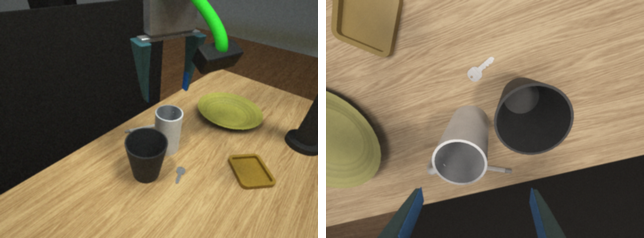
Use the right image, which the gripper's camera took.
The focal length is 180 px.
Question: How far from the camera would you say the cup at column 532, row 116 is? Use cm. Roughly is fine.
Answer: 28

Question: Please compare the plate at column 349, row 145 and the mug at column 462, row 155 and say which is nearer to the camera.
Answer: mug

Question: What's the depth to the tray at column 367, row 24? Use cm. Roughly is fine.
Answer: 26

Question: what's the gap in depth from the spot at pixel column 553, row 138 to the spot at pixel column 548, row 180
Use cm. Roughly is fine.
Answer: 59

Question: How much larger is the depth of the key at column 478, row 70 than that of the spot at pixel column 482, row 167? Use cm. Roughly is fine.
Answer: 5

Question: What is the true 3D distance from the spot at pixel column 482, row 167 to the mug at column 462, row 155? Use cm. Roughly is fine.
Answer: 6

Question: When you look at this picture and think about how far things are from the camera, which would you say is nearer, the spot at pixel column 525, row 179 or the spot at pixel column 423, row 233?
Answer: spot at pixel column 525, row 179

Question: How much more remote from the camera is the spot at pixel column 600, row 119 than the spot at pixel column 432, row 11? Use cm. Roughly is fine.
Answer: 5

